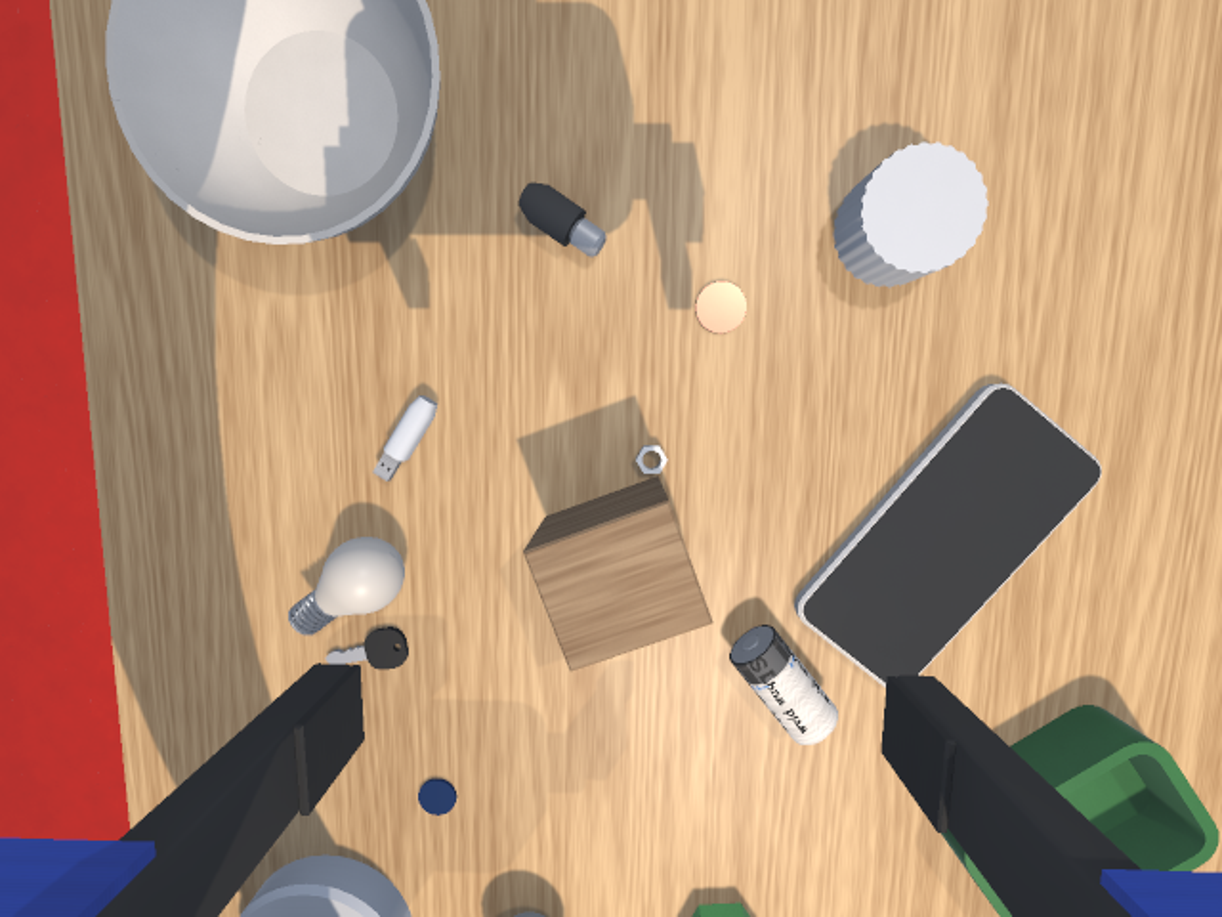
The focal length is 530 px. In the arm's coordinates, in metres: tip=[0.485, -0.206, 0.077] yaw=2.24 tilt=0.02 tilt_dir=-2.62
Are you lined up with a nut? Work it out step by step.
Nut: pixel (659, 467)
Where the gripper would land: (621, 554)
Gap right in the image ≈ 0.018 m
Gap up in the image ≈ 0.026 m
Image right, in the arm's axes = (cos(yaw), sin(yaw)) = (cos(2.24), sin(2.24)) = (-0.620, 0.784)
Image up, in the arm's axes = (-sin(yaw), cos(yaw)) = (-0.784, -0.620)
Move = gap right · image right + gap up · image up = 0.018 · (-0.620, 0.784) + 0.026 · (-0.784, -0.620) = (-0.032, -0.002) m
Goal = tip + move = (0.485, -0.206) + (-0.032, -0.002) = (0.453, -0.208) m
Distance to move = √((-0.032)² + (-0.002)²) = 0.032 m
Lined up (within 0.02 m)? 0.032 ≥ 0.02, so no
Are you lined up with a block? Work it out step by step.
Block: pixel (615, 574)
Where the gripper would land: (621, 554)
Gap right in the image ≈ -0.002 m
Gap up in the image ≈ -0.007 m
Image right, in the arm's axes = (cos(yaw), sin(yaw)) = (cos(2.24), sin(2.24)) = (-0.620, 0.784)
Image up, in the arm's axes = (-sin(yaw), cos(yaw)) = (-0.784, -0.620)
Move = gap right · image right + gap up · image up = -0.002 · (-0.620, 0.784) + (-0.007) · (-0.784, -0.620) = (0.007, 0.003) m
Goal = tip + move = (0.485, -0.206) + (0.007, 0.003) = (0.492, -0.203) m
Distance to move = √(0.007² + 0.003²) = 0.008 m
Lined up (within 0.02 m)? 0.008 < 0.02, so yes
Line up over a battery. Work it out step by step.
Battery: pixel (783, 684)
Where the gripper would land: (621, 554)
Gap right in the image ≈ 0.073 m
Gap up in the image ≈ -0.070 m
Image right, in the arm's axes = (cos(yaw), sin(yaw)) = (cos(2.24), sin(2.24)) = (-0.620, 0.784)
Image up, in the arm's axes = (-sin(yaw), cos(yaw)) = (-0.784, -0.620)
Move = gap right · image right + gap up · image up = 0.073 · (-0.620, 0.784) + (-0.070) · (-0.784, -0.620) = (0.010, 0.101) m
Goal = tip + move = (0.485, -0.206) + (0.010, 0.101) = (0.495, -0.105) m
Distance to move = √(0.010² + 0.101²) = 0.101 m
Lined up to begin with (within 0.02 m)? 0.101 ≥ 0.02, so no
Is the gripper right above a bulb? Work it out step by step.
Bulb: pixel (350, 585)
Where the gripper would land: (621, 554)
Gap right in the image ≈ -0.117 m
Gap up in the image ≈ -0.024 m
Image right, in the arm's axes = (cos(yaw), sin(yaw)) = (cos(2.24), sin(2.24)) = (-0.620, 0.784)
Image up, in the arm's axes = (-sin(yaw), cos(yaw)) = (-0.784, -0.620)
Move = gap right · image right + gap up · image up = -0.117 · (-0.620, 0.784) + (-0.024) · (-0.784, -0.620) = (0.091, -0.077) m
Goal = tip + move = (0.485, -0.206) + (0.091, -0.077) = (0.576, -0.283) m
Distance to move = √(0.091² + (-0.077)²) = 0.119 m
Lined up (within 0.02 m)? 0.119 ≥ 0.02, so no
